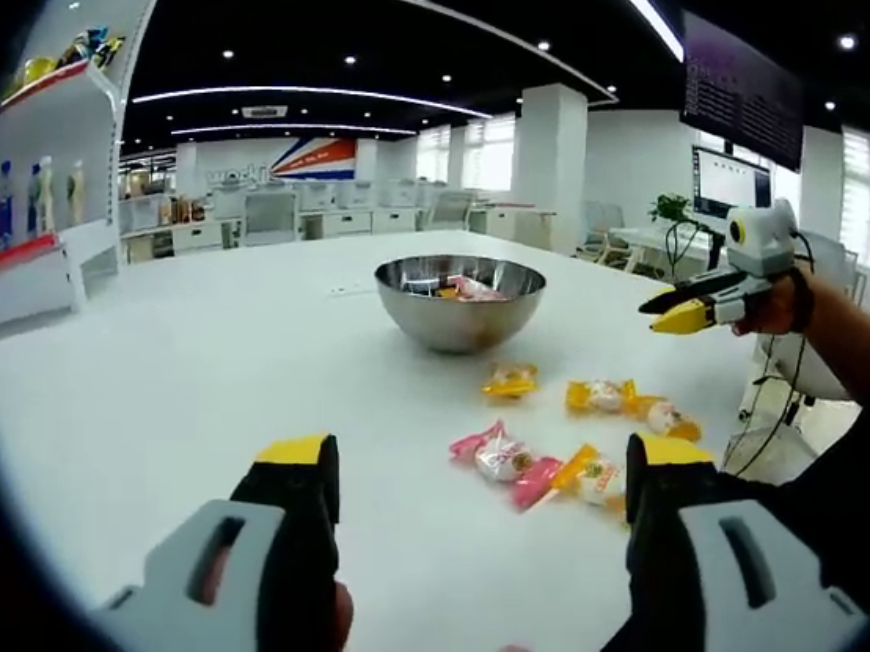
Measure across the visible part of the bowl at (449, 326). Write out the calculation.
Real size ≈ 15.8 cm
Edge pixels: (383, 304), (537, 304)
Size in pixels = 537 - 383 = 154 px
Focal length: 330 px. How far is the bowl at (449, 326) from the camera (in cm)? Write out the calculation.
Distance from the camera = focal length · real size / size in pixels = 330 · 15.8 / 154 = 33.9 cm
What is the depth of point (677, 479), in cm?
6.7
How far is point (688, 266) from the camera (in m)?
3.20
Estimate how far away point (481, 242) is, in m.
1.14
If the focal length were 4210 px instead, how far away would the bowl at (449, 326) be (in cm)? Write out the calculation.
Distance from the camera = focal length · real size / size in pixels = 4210 · 15.8 / 154 = 431.9 cm
